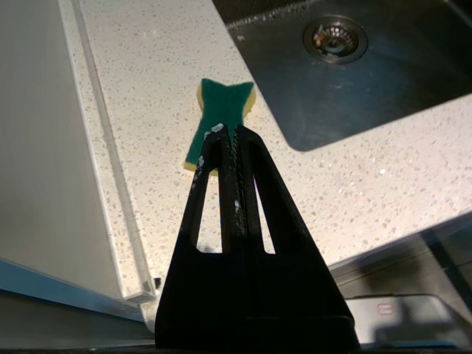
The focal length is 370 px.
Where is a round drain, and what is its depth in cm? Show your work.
Location: (333, 37)
Opposite edges: (303, 40), (367, 40)
Size in the image = 367 − 303 = 64 px
Physical size ≈ 11.8 cm
Distance from the camera = focal length × physical size ÷ size in the image = 370 × 11.8 ÷ 64 = 68.2 cm
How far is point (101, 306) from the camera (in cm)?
23.2
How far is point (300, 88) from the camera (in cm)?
64.9
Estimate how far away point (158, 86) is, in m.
0.388
